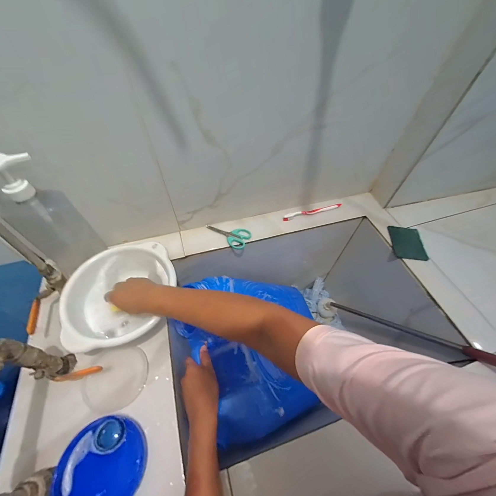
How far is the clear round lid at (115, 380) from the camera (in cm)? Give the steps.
Edge pixels: (114, 348), (113, 412)
Actual size across the line of sight ≈ 11.7 cm
Size in the image = √((114 − 113)² + (412 − 348)²) = 64 px
Focal length ≈ 230 px
Distance from the camera = focal length × actual size / size in the image = 230 × 11.7 / 64 = 42.0 cm
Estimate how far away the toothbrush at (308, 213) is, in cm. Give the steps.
Edge pixels: (282, 218), (341, 204)
Actual size across the line of sight ≈ 17.6 cm
Size in the image = √((341 − 282)² + (218 − 204)²) = 61 px
Distance from the camera = focal length × actual size / size in the image = 230 × 17.6 / 61 = 66.4 cm
